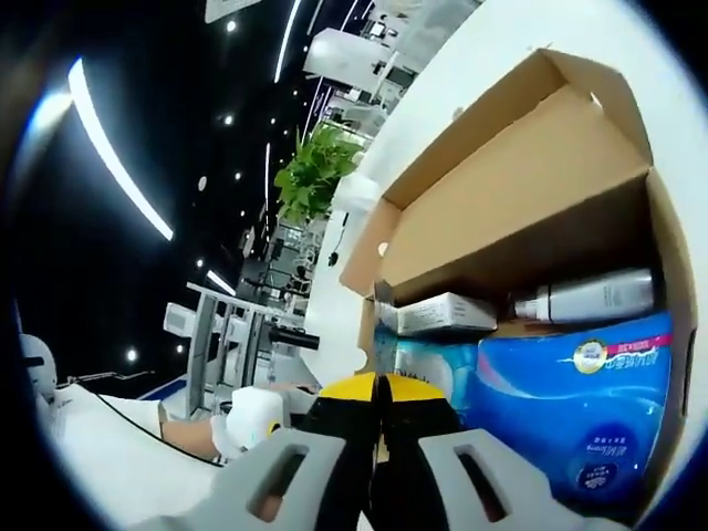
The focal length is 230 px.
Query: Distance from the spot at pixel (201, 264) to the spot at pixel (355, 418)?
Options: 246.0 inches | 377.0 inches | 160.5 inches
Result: 160.5 inches
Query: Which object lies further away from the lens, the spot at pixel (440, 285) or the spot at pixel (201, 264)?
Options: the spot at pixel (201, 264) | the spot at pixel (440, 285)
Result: the spot at pixel (201, 264)
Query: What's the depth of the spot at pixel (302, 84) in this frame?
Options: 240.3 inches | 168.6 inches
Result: 168.6 inches
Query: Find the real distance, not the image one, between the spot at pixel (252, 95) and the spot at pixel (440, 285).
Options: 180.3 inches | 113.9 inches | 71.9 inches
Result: 180.3 inches
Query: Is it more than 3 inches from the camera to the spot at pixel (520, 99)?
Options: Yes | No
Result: Yes
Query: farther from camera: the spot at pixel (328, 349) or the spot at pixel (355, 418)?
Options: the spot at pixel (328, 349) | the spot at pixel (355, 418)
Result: the spot at pixel (328, 349)
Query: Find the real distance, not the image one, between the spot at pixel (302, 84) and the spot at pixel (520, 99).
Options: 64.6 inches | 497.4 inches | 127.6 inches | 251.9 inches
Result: 251.9 inches
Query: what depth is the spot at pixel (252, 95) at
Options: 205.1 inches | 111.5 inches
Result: 111.5 inches
